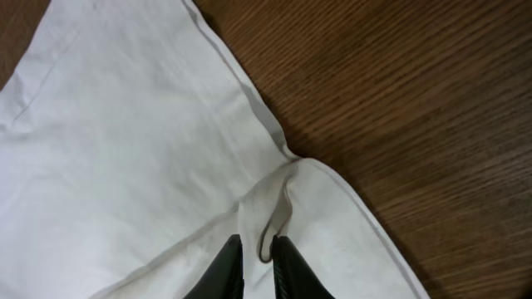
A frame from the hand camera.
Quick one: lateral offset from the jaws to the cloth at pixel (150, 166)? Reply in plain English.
The arm's lateral step to align the jaws with the cloth at pixel (150, 166) is 7.7cm left.
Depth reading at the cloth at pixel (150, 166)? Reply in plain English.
The camera is separated from the cloth at pixel (150, 166) by 18.2cm.
